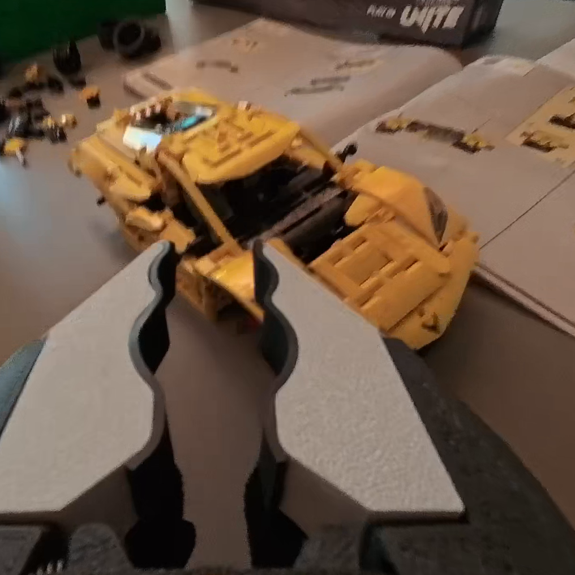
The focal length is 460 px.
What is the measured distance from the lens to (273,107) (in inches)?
15.32

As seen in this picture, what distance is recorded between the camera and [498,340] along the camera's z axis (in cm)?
24.0

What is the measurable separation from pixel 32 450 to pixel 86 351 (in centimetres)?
2.4

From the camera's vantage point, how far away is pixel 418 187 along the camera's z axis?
24.9cm

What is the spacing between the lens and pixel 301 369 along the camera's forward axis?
8.8 centimetres

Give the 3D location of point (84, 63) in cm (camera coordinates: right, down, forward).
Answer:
(-24.6, -26.8, 51.4)

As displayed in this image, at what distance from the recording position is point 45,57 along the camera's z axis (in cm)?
53.8

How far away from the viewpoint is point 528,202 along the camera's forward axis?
299 millimetres

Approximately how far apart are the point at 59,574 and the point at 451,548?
0.05 metres

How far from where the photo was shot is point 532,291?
256mm

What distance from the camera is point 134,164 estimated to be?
0.28m

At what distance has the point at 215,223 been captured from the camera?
223 mm

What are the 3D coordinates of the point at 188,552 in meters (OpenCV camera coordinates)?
(-0.041, 0.104, 0.174)

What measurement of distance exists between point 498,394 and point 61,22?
2.043 feet

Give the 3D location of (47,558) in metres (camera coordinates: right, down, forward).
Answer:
(-0.032, 0.036, 0.056)
